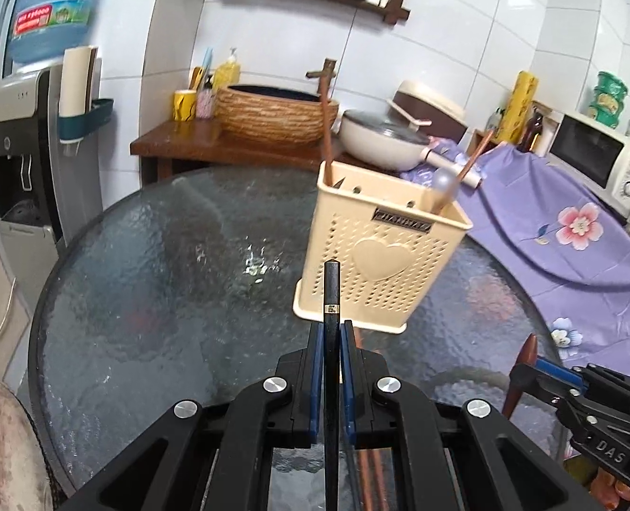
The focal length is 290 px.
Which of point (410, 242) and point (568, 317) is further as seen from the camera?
point (568, 317)

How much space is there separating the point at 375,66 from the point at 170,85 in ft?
2.548

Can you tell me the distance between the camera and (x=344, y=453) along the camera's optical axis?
201 mm

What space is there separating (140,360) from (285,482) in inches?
6.61

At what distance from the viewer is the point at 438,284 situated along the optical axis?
0.420 m

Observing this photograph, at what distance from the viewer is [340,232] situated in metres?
0.246

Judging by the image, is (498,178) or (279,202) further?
(498,178)

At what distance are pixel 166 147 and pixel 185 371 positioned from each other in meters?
0.652

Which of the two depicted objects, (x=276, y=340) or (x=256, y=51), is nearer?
(x=276, y=340)

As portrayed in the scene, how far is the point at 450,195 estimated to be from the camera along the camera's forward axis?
10.71 inches

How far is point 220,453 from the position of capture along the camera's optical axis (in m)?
0.052

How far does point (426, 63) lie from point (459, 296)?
104.2cm

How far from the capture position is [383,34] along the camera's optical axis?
87.3 centimetres

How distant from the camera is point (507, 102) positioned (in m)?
1.025

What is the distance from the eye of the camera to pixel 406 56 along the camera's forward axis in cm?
92.9

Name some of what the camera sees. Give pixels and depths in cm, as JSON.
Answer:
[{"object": "round table", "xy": [153, 277], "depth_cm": 31.1}, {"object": "utensil holder", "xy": [383, 253], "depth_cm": 25.4}, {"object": "basin", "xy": [276, 114], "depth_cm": 67.7}, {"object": "chopstick", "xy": [332, 295], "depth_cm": 13.5}, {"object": "counter", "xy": [182, 141], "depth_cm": 69.6}, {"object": "pan", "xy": [380, 135], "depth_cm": 71.6}]

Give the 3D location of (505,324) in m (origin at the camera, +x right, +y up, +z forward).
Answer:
(0.294, -0.108, 0.372)

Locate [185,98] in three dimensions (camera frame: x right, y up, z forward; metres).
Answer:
(-0.456, 0.536, 0.824)
